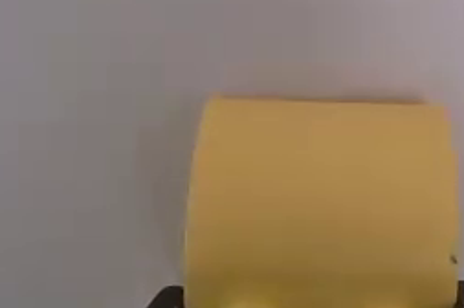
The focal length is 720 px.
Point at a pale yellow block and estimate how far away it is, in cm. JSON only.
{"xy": [321, 237], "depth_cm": 8.3}
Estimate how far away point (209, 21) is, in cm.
9.9
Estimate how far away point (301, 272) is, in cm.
8.3
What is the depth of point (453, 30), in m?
0.100
